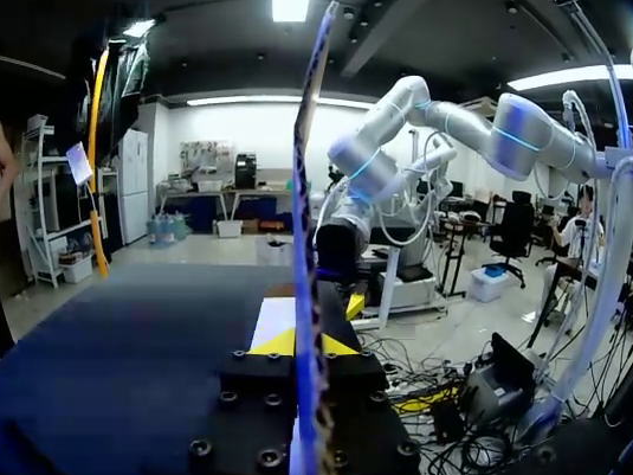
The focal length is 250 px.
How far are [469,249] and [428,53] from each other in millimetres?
3472

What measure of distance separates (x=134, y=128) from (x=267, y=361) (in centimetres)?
546.3

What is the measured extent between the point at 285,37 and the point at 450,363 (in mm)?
4508

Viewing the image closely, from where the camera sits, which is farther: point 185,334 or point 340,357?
point 185,334

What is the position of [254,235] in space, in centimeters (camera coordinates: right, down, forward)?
(-104.4, -4.2, 416.6)

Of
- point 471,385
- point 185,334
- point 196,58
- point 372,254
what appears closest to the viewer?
point 185,334

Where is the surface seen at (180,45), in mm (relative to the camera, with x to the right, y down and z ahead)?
(-2225, -3246, 2797)

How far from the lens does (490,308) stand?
6.146ft

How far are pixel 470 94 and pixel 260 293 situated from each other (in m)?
5.50

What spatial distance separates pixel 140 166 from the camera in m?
3.52

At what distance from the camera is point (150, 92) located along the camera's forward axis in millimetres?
3601

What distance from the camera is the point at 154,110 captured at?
11.913 feet

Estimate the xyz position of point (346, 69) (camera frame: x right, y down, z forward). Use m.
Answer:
(0.556, -2.944, 3.656)

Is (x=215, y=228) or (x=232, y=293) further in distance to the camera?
(x=215, y=228)

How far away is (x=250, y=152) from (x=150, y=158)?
199.8 centimetres

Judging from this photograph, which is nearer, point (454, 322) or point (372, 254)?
point (454, 322)

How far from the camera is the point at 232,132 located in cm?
452.8

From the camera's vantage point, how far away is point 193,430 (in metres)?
0.20

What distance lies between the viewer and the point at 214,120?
443.5 centimetres

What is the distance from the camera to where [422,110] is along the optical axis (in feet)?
1.78

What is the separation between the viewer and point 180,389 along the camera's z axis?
25.4 centimetres

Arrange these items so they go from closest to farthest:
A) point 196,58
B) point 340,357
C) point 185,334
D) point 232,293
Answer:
point 340,357, point 185,334, point 232,293, point 196,58

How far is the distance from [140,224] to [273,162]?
2.81 meters
